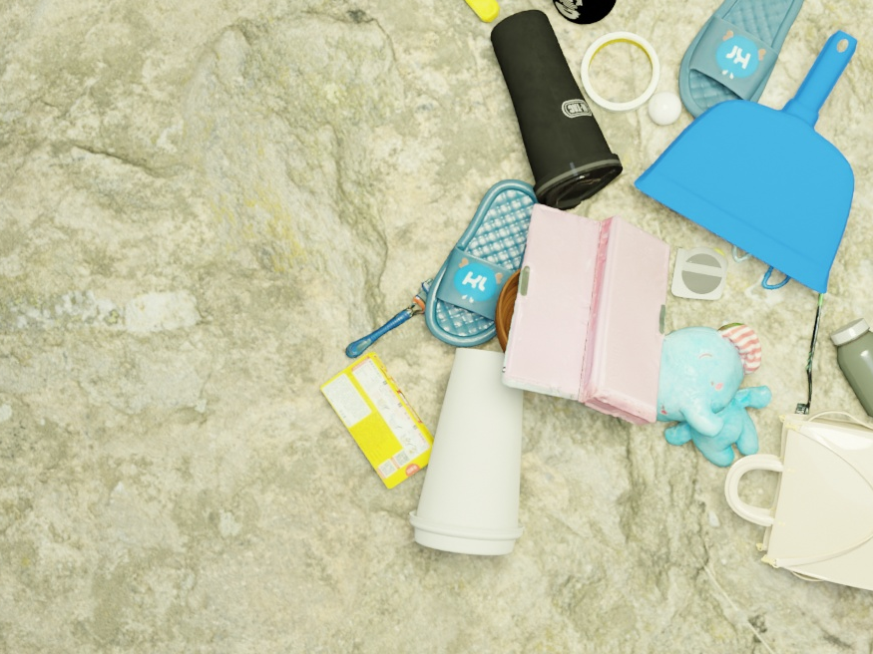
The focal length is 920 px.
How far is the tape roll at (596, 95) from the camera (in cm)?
109.2
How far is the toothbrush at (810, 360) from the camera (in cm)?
108.2
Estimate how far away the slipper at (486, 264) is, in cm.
107.8
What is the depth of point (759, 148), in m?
0.985
